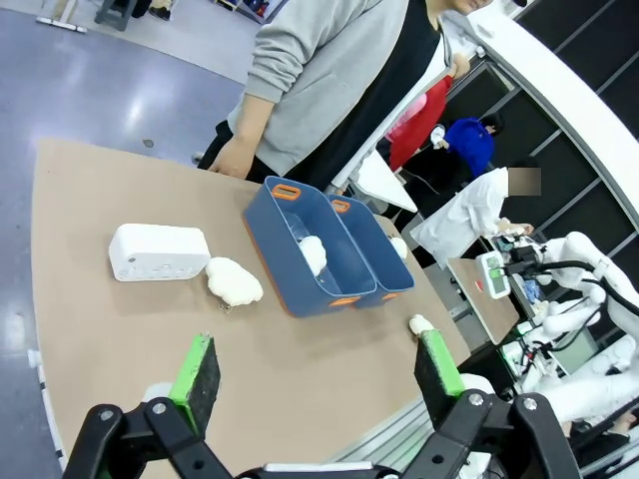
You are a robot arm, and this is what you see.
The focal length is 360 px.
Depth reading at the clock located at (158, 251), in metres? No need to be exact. Estimated at 0.4 m.
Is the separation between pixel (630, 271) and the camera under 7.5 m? Yes
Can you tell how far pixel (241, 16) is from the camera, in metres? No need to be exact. Estimated at 4.8 m.
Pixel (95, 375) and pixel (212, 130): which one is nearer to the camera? Pixel (95, 375) is closest.
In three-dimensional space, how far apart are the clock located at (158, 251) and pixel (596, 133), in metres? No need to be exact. Estimated: 5.0 m.
